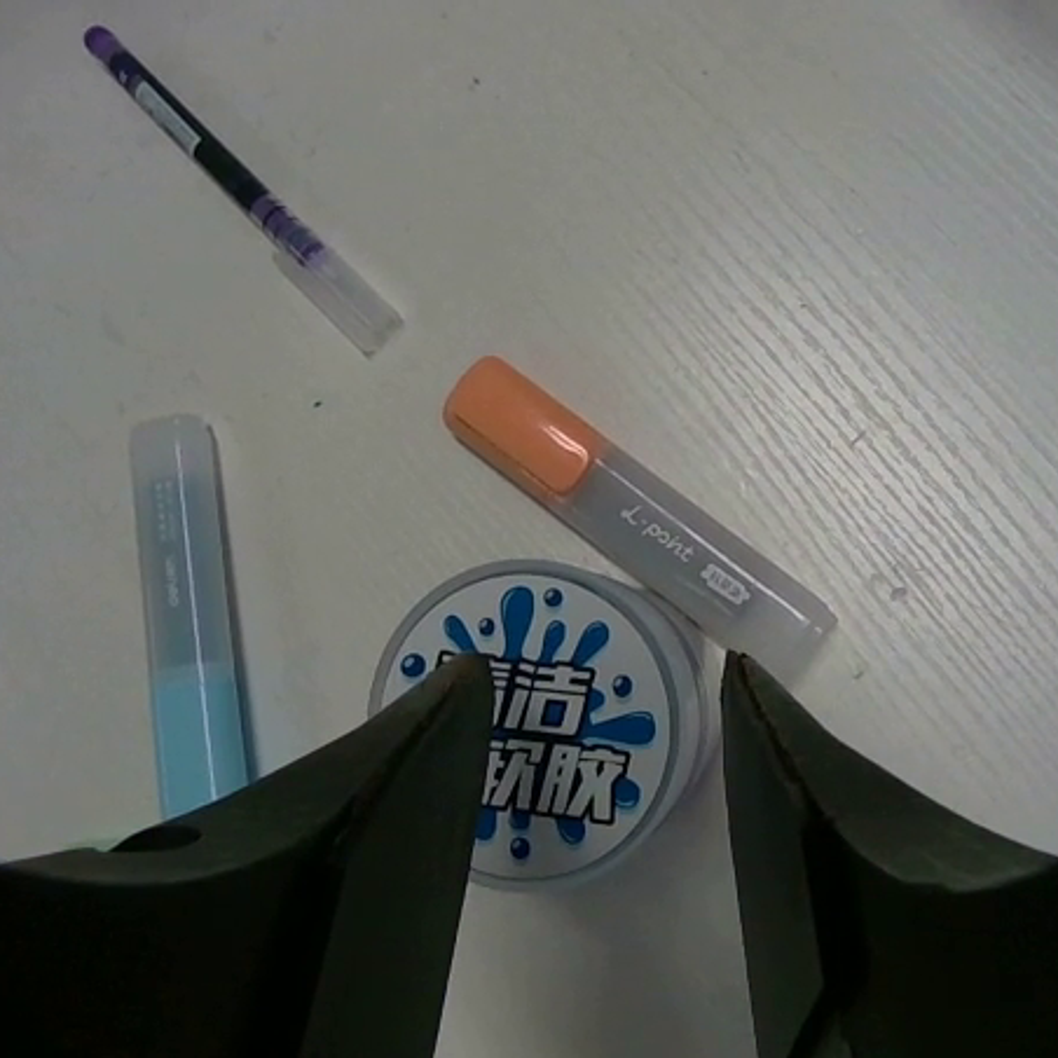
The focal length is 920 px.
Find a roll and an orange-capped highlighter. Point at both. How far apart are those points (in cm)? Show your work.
Roll: at (551, 644), depth ≈ 17.6 cm
Orange-capped highlighter: at (633, 527), depth ≈ 23.5 cm
Gap in the image plane ≈ 2.9 cm
Depth gap = 23.5 − 17.6 = 5.9 cm
Distance = √(gap in the image plane² + depth gap²) = √(2.9² + 5.9²) = 6.6 cm
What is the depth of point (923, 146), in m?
0.238
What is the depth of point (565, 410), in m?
0.240
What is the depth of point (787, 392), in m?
0.240
